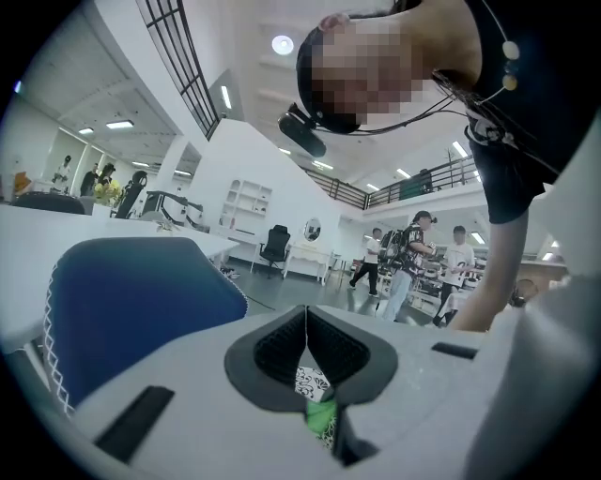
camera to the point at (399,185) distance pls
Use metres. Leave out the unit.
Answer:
3.99
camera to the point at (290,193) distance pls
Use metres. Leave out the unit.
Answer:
3.32
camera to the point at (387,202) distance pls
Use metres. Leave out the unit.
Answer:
4.48
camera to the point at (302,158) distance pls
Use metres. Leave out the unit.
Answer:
7.28
